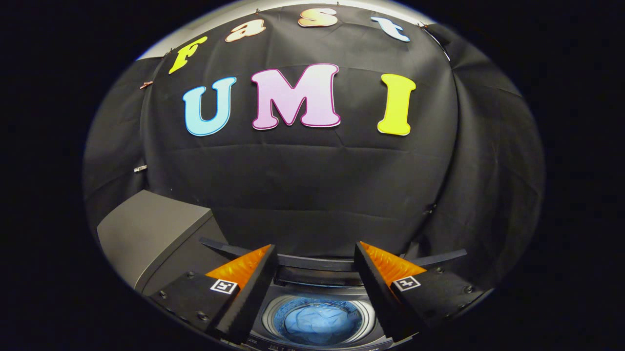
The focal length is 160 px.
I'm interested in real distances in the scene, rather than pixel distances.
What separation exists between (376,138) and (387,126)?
0.251 ft

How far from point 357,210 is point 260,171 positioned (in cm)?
50.3

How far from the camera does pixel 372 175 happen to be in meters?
0.67

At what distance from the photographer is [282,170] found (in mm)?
681

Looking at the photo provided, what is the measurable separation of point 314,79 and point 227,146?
19.60 inches

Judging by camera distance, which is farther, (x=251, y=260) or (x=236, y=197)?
(x=236, y=197)

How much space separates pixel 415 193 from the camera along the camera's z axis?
0.70m

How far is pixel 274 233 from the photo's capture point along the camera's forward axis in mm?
852

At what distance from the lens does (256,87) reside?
520 millimetres

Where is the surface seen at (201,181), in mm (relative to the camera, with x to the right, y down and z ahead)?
(-623, -7, 707)

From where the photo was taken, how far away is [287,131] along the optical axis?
0.60 metres

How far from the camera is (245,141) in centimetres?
62.4

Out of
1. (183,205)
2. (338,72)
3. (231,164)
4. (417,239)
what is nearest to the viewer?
(183,205)

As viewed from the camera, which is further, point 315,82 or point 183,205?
point 315,82

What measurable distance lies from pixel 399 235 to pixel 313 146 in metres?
0.79

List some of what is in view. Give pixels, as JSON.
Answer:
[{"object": "open washing machine", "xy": [302, 282]}, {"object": "clothes", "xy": [315, 324]}, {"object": "ribbed circular drum", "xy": [365, 314]}]

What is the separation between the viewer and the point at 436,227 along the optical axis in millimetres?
679

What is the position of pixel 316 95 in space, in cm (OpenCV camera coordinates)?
(-0.1, -38.2, 53.3)
